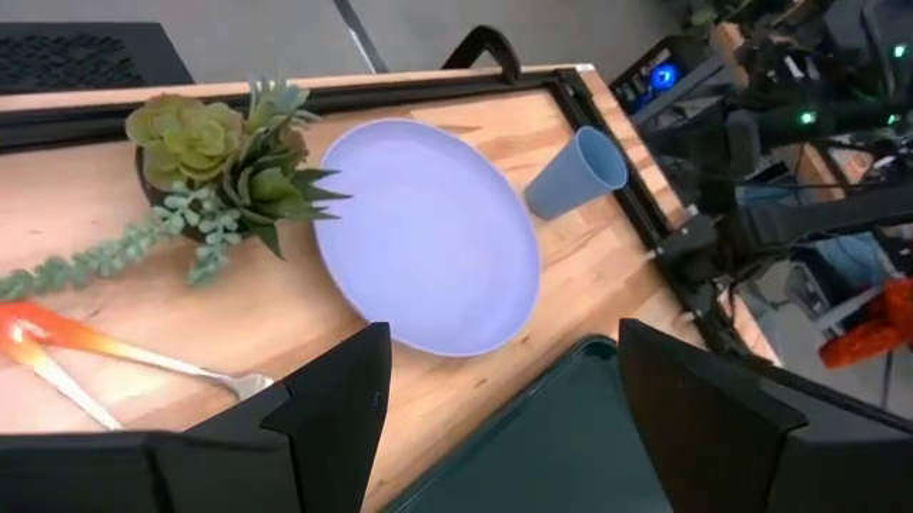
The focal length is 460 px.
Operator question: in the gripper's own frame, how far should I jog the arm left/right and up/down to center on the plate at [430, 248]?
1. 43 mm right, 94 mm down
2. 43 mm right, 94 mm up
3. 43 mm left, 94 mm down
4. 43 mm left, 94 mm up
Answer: 3
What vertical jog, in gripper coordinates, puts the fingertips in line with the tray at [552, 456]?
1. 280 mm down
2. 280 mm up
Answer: 1
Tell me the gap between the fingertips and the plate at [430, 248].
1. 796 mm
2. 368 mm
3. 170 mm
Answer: 2
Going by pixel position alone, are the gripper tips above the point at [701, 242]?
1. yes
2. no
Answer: 2
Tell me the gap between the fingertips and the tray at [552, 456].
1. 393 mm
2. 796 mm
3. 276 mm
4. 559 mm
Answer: 1
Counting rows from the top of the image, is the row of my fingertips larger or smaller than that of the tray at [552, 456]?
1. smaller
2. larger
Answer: 1
